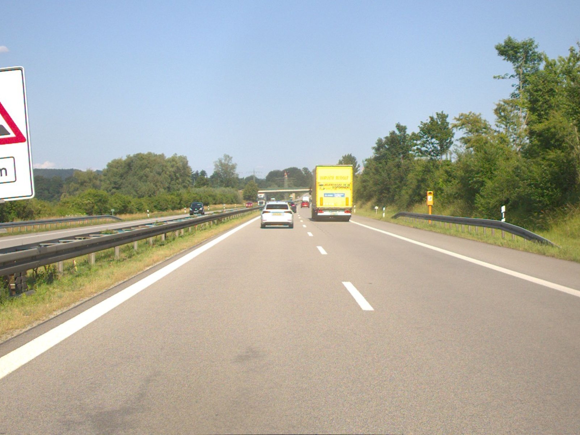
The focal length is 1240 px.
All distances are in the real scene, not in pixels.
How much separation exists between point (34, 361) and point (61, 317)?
4.27m

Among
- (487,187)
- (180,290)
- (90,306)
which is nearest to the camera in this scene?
(90,306)

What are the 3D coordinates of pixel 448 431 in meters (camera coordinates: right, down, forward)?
(1.04, 1.39, 8.11)

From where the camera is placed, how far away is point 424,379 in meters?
10.3

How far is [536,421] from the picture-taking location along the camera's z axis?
849cm

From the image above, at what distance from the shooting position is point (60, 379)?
33.7 ft

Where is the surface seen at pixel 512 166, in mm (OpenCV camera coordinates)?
(12605, -2848, 70237)

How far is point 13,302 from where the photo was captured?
56.3ft

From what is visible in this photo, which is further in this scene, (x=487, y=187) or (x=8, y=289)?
(x=487, y=187)

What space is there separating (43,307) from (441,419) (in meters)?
9.34

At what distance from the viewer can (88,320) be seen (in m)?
15.0

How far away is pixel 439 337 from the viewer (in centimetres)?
1358

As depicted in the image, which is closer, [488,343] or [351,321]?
[488,343]

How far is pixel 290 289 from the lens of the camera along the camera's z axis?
67.9 ft

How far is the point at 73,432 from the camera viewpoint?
8.01m

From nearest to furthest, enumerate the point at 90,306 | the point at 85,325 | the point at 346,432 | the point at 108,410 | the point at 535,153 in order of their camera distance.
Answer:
1. the point at 346,432
2. the point at 108,410
3. the point at 85,325
4. the point at 90,306
5. the point at 535,153

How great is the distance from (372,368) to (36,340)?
12.8 ft

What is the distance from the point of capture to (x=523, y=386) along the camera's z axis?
10014 millimetres

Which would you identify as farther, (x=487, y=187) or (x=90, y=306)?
(x=487, y=187)

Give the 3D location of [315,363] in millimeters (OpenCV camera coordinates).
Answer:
(229, 1325, 11322)

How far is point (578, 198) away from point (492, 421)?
4417 centimetres

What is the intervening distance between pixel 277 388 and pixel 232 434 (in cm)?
211

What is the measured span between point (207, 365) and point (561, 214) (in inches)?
1796
